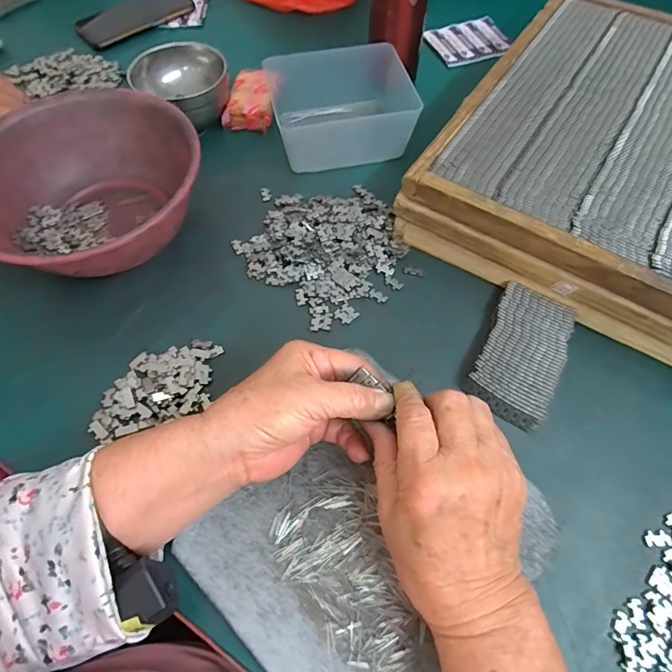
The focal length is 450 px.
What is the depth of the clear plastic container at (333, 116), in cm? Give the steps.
Endpoints: (274, 117), (419, 95)
Physical size ≈ 16.8 cm
Apparent size = √((419 − 274)² + (117 − 95)²) = 147 px
Distance = focal length × physical size ÷ apparent size = 450 × 16.8 ÷ 147 = 51.4 cm
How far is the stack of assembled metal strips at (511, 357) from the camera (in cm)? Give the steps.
Endpoints: (550, 298), (498, 417)
Physical size ≈ 11.1 cm
Apparent size = √((550 − 498)² + (417 − 298)²) = 130 px
Distance = focal length × physical size ÷ apparent size = 450 × 11.1 ÷ 130 = 38.4 cm
